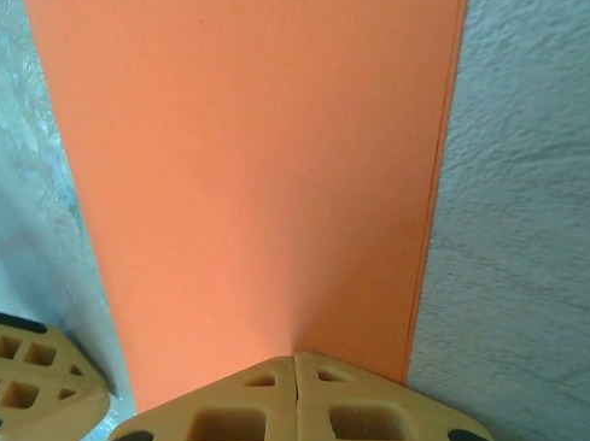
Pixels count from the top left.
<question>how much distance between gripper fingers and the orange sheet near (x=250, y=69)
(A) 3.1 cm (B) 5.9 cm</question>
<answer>(B) 5.9 cm</answer>
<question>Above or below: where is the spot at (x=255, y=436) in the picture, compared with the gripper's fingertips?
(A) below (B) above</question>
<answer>(A) below</answer>
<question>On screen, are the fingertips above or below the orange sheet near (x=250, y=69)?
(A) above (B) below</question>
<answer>(B) below</answer>
